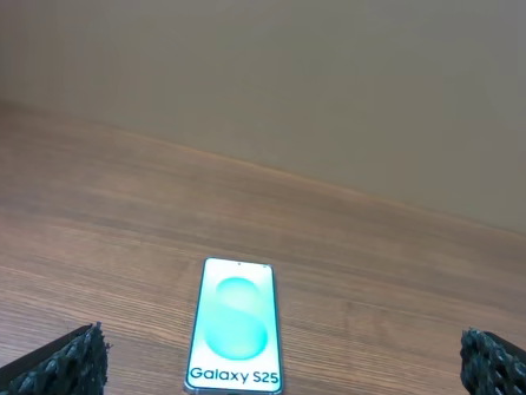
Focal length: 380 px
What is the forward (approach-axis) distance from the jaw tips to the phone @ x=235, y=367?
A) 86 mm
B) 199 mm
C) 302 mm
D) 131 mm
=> D
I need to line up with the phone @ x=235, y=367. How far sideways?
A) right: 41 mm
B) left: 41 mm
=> B
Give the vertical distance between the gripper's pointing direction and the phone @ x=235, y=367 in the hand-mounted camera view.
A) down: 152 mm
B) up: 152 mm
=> A
